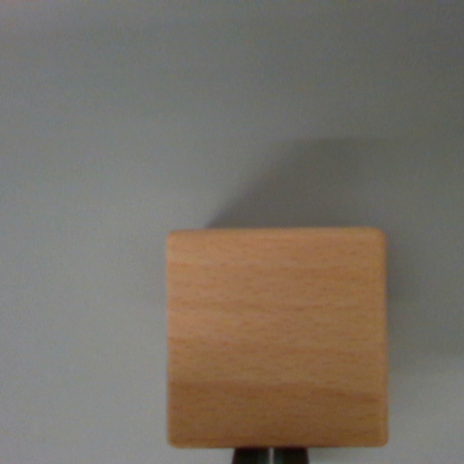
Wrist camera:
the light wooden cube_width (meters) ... 0.043
